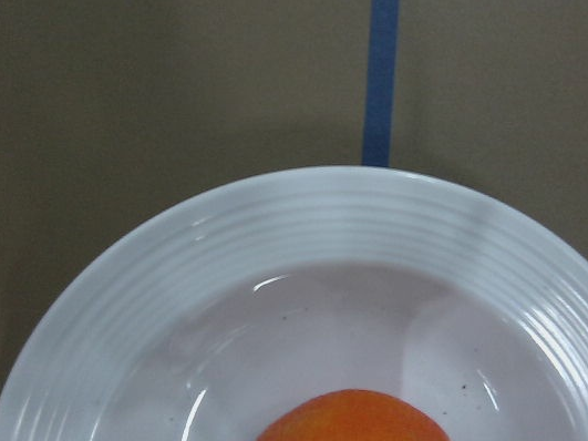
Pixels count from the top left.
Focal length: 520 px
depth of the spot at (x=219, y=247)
6.0 inches.

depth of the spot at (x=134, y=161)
7.3 inches.

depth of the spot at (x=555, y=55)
7.2 inches.

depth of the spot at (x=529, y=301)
6.0 inches.

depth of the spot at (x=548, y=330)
6.1 inches.

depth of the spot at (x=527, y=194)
7.3 inches.

